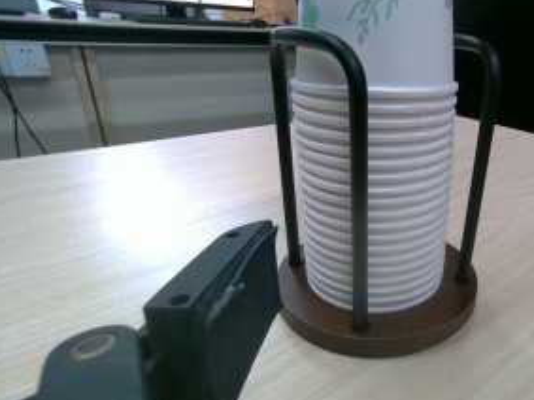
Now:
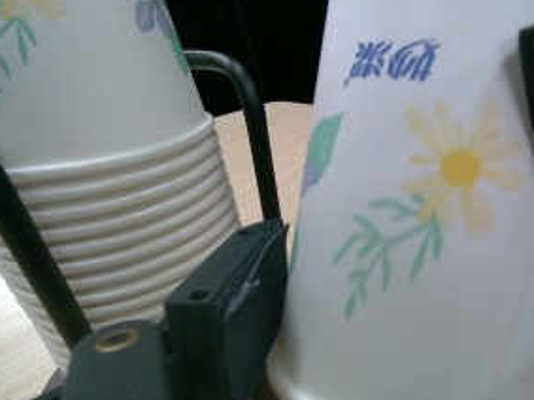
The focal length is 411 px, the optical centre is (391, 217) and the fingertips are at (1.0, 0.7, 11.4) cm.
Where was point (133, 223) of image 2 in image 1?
[409, 140]
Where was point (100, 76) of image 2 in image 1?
[420, 33]
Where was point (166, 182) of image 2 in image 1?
[433, 116]
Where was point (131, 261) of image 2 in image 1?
[399, 168]
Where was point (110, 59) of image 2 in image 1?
[427, 23]
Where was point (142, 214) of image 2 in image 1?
[416, 135]
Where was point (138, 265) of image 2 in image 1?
[402, 172]
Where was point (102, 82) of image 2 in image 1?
[420, 37]
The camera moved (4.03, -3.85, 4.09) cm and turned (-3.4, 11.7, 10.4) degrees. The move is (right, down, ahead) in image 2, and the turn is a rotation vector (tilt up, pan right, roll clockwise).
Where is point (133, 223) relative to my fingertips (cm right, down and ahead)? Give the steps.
Same point in image 1: (409, 140)
Lens distortion: small
Without the rotation = (409, 140) rotated by (3.4, -11.7, -10.4) degrees = (308, 119)
Parallax in x = 308 - 133 = 175 px
Pixels from centre = 308 - 391 = -83 px
Depth = (focal length * move right - pixels from centre * move ahead) / parallax = (411 * 4.03 - (-83) * 4.09) / 175 = (1656.33 - (-339.47)) / 175 = 1995.8 / 175 = 11.4 cm
Right of the camera = (x - centre x) * depth / focal length = (133 - 391) * 11.4 / 411 = -7.2 cm
Down from the camera = (y - centre y) * depth / focal length = (223 - 217) * 11.4 / 411 = 0.2 cm
Offset = (right, down, depth) - fingertips = (-7.2, 0.2, 11.4) - (1.0, 0.7, 11.4) = (-8.2, -0.5, 0.0) cm
Would closing now pinch that exact spot? no
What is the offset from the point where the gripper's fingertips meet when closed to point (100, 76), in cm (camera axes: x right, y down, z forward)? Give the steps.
Same point in image 1: (420, 33)
Lens distortion: small
Without the rotation = (420, 33) rotated by (3.4, -11.7, -10.4) degrees = (298, 5)
Parallax in x = 298 - 100 = 198 px
Pixels from centre = 298 - 391 = -93 px
Depth = (focal length * move right - pixels from centre * move ahead) / parallax = (411 * 4.03 - (-93) * 4.09) / 198 = (1656.33 - (-380.37)) / 198 = 2036.7 / 198 = 10.3 cm
Right of the camera = (x - centre x) * depth / focal length = (100 - 391) * 10.3 / 411 = -7.3 cm
Down from the camera = (y - centre y) * depth / focal length = (76 - 217) * 10.3 / 411 = -3.5 cm
Offset = (right, down, depth) - fingertips = (-7.3, -3.5, 10.3) - (1.0, 0.7, 11.4) = (-8.3, -4.2, -1.1) cm
Would closing now pinch that exact spot? no
